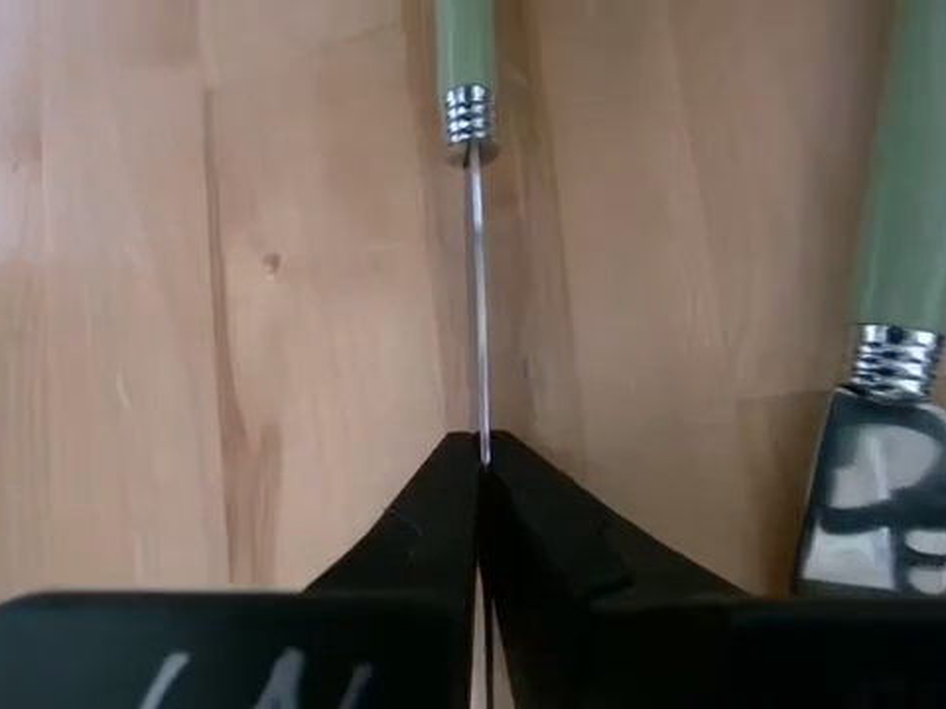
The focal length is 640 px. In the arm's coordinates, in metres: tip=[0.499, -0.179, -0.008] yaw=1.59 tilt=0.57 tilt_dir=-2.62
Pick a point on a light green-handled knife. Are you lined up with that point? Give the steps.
Light green-handled knife: pixel (473, 119)
Where the gripper would land: (479, 472)
Gap right in the image ≈ 0.005 m
Gap up in the image ≈ 0.054 m
Image right, in the arm's axes = (cos(yaw), sin(yaw)) = (cos(1.59), sin(1.59)) = (-0.019, 1.000)
Image up, in the arm's axes = (-sin(yaw), cos(yaw)) = (-1.000, -0.019)
Move = gap right × image right + gap up × image up = 0.005 × (-0.019, 1.000) + 0.054 × (-1.000, -0.019) = (-0.054, 0.004) m
Target = tip + move = (0.499, -0.179) + (-0.054, 0.004) = (0.445, -0.175) m
Length of the move = √((-0.054)² + 0.004²) = 0.054 m
Lined up (within 0.02 m)? 0.054 ≥ 0.02, so no
